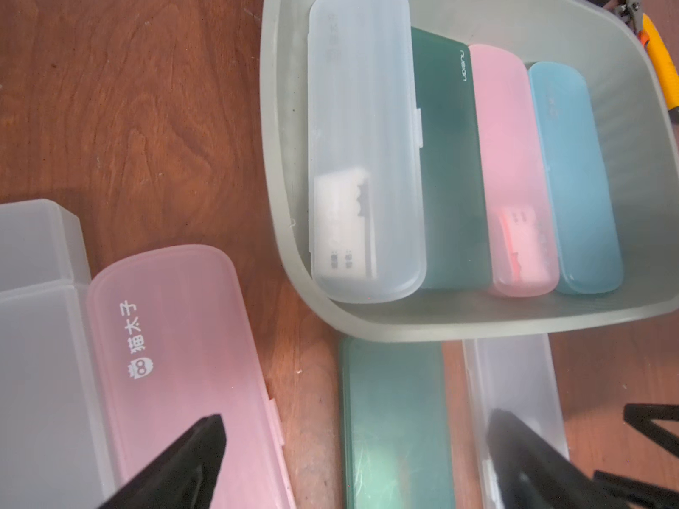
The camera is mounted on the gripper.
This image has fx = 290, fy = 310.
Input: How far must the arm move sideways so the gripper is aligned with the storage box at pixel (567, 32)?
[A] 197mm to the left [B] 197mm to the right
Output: [B] 197mm to the right
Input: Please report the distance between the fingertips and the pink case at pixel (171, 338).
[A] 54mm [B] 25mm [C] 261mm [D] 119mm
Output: [D] 119mm
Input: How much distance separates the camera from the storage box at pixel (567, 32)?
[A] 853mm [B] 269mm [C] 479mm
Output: [B] 269mm
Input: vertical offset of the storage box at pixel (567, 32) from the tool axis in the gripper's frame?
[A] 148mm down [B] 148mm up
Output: [B] 148mm up
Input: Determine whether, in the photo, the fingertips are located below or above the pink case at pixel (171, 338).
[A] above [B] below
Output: [B] below
